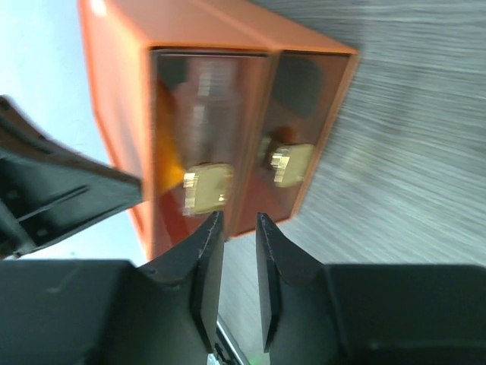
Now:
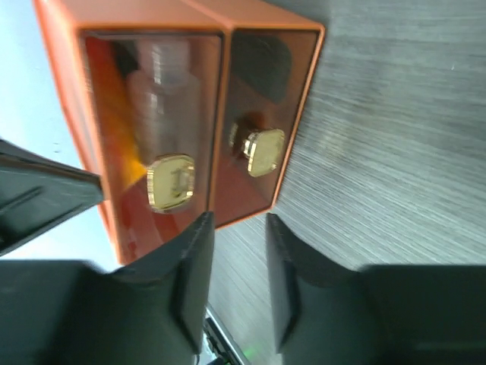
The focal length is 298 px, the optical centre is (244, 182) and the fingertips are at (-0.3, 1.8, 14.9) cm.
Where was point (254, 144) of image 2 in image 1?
[287, 156]
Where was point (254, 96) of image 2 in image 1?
[285, 112]
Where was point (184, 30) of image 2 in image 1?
[233, 50]
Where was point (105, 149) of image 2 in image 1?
[152, 154]
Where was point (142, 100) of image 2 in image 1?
[187, 111]
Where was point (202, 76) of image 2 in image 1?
[244, 92]
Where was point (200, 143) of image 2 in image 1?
[235, 153]
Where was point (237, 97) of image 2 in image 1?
[270, 113]
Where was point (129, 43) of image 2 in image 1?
[181, 59]
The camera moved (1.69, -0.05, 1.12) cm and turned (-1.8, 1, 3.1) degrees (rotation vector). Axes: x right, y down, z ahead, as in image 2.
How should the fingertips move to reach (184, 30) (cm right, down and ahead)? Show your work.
Same point in image 1: (233, 50)
Lens distortion: small
Corrected for the turn = (233, 50) rotated by (1.8, -1, -3.1) degrees = (220, 39)
Disparity in x = 220 − 184 = 36 px
Pixels from centre = 220 − 244 = -24 px
Depth = (focal length × move right − pixels from centre × move ahead) ÷ disparity = (298 × 1.69 − (-24) × 1.12) ÷ 36 = (503.62 − (-26.88)) ÷ 36 = 530.5 ÷ 36 = 14.7 cm
Right of the camera = (x − centre x) × depth ÷ focal length = (184 − 244) × 14.7 ÷ 298 = -3.0 cm
Down from the camera = (y − centre y) × depth ÷ focal length = (30 − 182) × 14.7 ÷ 298 = -7.5 cm
Offset = (right, down, depth) − fingertips = (-3.0, -7.5, 14.7) − (-0.3, 1.8, 14.9) = (-2.7, -9.3, -0.2) cm
Between the fingers? no
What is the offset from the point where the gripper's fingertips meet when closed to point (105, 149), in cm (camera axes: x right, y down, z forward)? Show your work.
Same point in image 1: (152, 154)
Lens distortion: small
Corrected for the turn = (152, 154) rotated by (1.8, -1, -3.1) degrees = (144, 150)
Disparity in x = 144 − 105 = 39 px
Pixels from centre = 144 − 244 = -100 px
Depth = (focal length × move right − pixels from centre × move ahead) ÷ disparity = (298 × 1.69 − (-100) × 1.12) ÷ 39 = (503.62 − (-112)) ÷ 39 = 615.62 ÷ 39 = 15.8 cm
Right of the camera = (x − centre x) × depth ÷ focal length = (105 − 244) × 15.8 ÷ 298 = -7.4 cm
Down from the camera = (y − centre y) × depth ÷ focal length = (149 − 182) × 15.8 ÷ 298 = -1.7 cm
Offset = (right, down, depth) − fingertips = (-7.4, -1.7, 15.8) − (-0.3, 1.8, 14.9) = (-7.1, -3.5, 0.9) cm
Between the fingers? no
